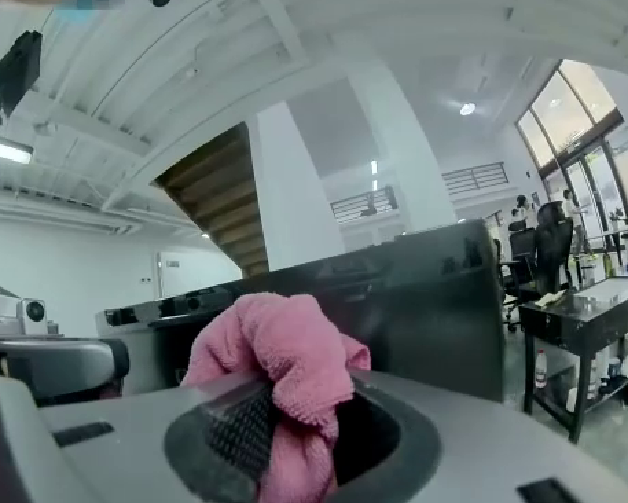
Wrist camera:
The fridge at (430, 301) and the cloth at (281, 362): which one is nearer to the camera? the cloth
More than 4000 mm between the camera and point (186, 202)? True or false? false
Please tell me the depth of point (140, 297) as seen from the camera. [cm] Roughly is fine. 263 cm
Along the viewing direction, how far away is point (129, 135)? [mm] 1431 mm
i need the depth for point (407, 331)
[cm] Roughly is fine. 11 cm
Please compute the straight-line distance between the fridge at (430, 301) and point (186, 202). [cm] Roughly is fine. 291 cm
